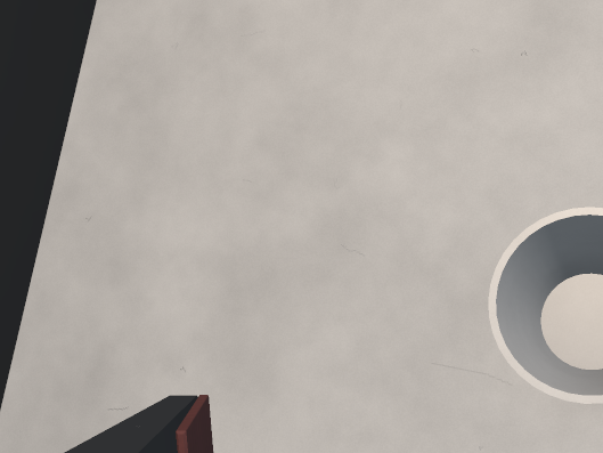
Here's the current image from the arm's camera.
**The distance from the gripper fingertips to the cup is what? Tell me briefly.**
The cup lies roughly 22.5 cm from the fingertips.

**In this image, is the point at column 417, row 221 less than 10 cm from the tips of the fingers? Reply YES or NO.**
NO

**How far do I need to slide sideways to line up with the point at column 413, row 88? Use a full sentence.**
The TCP must translate sideways to align with the point at column 413, row 88, by 0.4 cm left.

